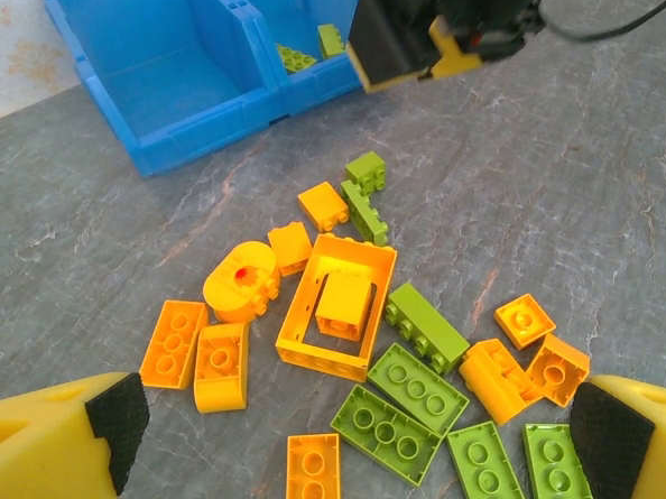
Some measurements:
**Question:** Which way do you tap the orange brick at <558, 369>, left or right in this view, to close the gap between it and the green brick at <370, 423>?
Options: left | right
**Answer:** left

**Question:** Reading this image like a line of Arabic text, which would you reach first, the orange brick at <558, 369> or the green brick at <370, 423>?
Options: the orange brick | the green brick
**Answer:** the orange brick

